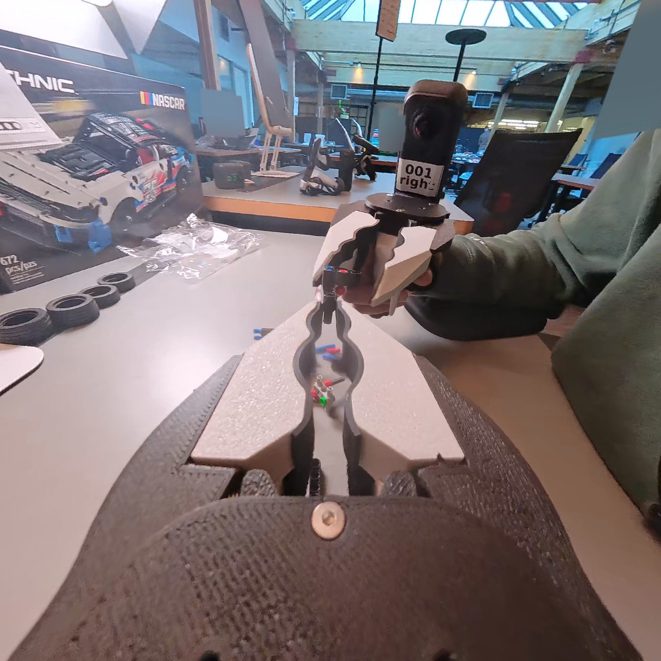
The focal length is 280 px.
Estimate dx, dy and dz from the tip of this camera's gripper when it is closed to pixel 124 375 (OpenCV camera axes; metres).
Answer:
(-0.196, 0.057, 0.111)

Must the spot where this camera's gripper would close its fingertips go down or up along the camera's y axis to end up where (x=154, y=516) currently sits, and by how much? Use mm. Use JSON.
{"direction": "down", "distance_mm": 51}

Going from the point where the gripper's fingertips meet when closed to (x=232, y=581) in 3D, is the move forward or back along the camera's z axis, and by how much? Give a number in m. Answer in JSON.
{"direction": "back", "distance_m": 0.110}

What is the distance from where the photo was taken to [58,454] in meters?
0.196

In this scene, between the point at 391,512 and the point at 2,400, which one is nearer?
the point at 391,512

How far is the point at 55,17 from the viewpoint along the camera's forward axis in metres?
0.406

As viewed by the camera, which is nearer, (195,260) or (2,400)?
(2,400)

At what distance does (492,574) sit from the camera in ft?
0.144

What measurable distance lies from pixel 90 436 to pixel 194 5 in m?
6.317

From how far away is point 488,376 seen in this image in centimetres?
29.3

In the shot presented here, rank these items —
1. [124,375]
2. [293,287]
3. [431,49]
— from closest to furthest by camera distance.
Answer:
1. [124,375]
2. [293,287]
3. [431,49]

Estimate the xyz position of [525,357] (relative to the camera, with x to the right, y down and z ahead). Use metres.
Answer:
(0.227, 0.032, 0.322)

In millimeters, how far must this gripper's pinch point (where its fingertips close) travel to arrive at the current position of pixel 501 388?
227

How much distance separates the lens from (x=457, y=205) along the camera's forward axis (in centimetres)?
123.8

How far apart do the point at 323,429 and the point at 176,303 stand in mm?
279

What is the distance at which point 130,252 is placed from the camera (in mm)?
474

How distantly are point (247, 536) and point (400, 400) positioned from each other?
49 millimetres

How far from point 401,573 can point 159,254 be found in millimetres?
575

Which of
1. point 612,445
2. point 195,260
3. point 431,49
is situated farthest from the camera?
point 431,49

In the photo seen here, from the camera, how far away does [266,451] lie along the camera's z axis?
2.58 inches

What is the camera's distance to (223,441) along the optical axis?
0.068m

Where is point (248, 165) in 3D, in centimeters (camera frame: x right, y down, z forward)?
(-25.0, -50.4, 84.6)

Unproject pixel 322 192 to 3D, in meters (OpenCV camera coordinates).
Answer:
(-0.025, -0.406, 0.818)

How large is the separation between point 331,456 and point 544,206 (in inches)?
173.63

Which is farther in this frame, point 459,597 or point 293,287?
point 293,287

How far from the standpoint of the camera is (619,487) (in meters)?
0.201

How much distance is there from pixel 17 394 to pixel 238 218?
0.572 m
